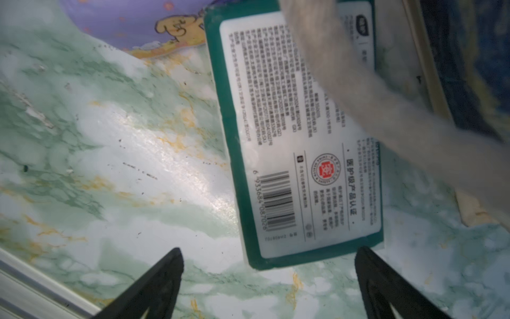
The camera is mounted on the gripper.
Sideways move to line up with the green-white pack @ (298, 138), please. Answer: It's 0.7 inches to the right.
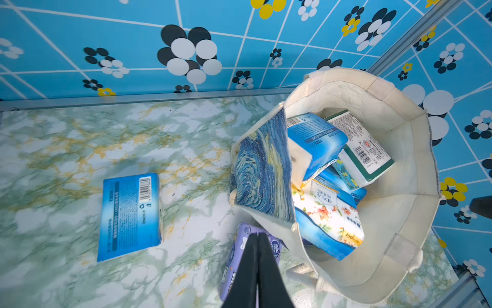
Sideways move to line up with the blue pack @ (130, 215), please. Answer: It's 9.0 inches to the left.
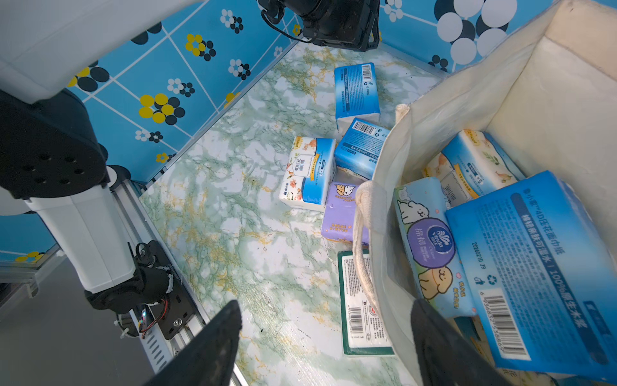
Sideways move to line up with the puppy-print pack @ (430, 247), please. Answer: It's 4.8 inches to the right.
